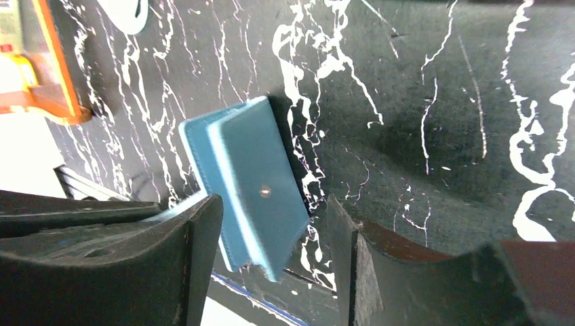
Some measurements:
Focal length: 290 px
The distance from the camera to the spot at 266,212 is 0.189 metres.
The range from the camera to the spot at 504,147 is 0.144 metres.
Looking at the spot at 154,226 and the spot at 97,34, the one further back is the spot at 97,34.
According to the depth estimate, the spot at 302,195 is 0.237 metres from the camera.
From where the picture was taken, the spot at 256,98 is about 0.221 metres away.
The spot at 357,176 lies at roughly 0.199 metres from the camera.
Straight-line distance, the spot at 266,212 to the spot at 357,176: 0.066 metres.
